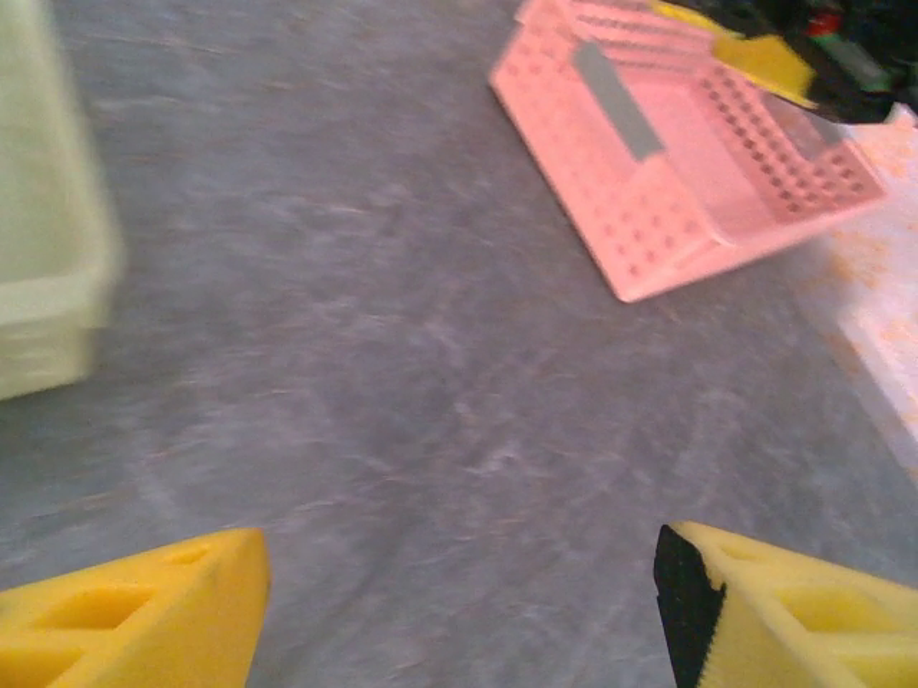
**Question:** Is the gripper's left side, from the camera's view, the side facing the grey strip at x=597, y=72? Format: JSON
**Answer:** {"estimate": "no"}

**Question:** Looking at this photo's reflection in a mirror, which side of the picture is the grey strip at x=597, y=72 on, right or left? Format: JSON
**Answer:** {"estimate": "left"}

